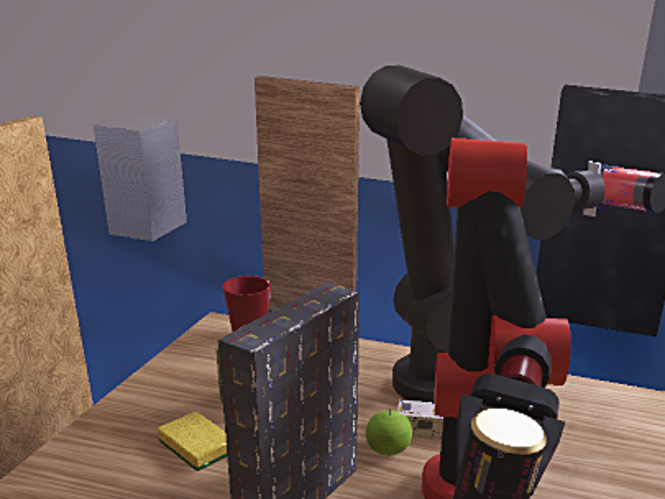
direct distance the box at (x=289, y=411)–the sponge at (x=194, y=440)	28 cm.
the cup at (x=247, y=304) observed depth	140 cm.
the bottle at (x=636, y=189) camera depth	124 cm.
